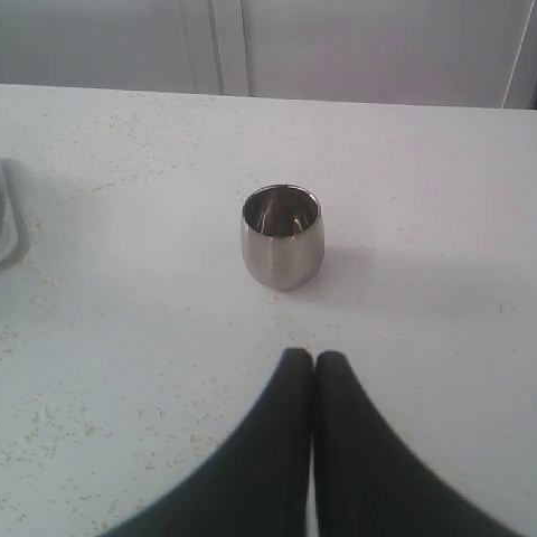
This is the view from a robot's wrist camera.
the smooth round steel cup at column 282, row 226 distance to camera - 504 millimeters.
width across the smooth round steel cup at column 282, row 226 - 71 millimeters.
